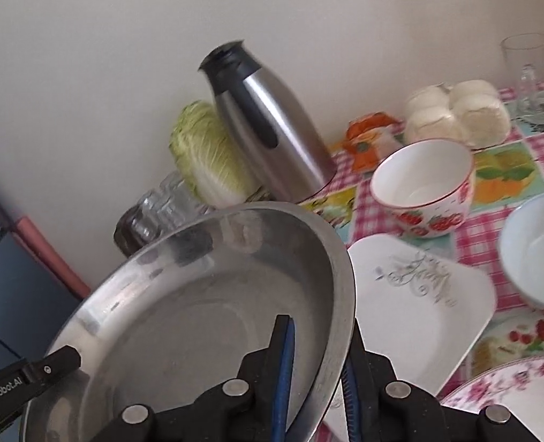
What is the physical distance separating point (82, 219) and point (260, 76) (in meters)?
1.020

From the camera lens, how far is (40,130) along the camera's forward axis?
0.900 meters

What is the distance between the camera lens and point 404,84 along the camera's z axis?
0.541 m

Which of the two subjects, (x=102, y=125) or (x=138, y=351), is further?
(x=102, y=125)

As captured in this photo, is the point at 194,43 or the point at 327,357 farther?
the point at 194,43

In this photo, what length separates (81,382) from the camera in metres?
0.195

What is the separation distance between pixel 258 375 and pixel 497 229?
291 millimetres

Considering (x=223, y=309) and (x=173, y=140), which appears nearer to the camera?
(x=223, y=309)

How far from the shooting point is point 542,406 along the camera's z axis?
0.132m

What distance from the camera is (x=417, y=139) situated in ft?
1.253

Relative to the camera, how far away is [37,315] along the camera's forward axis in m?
1.174

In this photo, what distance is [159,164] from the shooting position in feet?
2.781

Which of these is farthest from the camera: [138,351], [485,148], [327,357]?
[485,148]

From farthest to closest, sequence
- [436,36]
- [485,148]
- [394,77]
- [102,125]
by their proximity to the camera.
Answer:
[102,125] > [394,77] > [436,36] > [485,148]

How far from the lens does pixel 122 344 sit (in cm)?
22.1

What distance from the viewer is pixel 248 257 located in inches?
8.44

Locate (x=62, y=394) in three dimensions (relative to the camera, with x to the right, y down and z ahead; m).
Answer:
(-0.157, 0.120, 0.179)

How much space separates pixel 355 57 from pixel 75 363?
1.988 feet

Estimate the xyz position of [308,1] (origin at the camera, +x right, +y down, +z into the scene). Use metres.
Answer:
(0.052, -0.395, 0.493)

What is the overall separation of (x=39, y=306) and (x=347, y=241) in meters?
1.470

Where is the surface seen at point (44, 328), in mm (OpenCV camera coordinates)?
(-1058, 461, 1185)

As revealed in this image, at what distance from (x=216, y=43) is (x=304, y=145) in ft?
1.015

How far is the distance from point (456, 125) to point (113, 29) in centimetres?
74.2
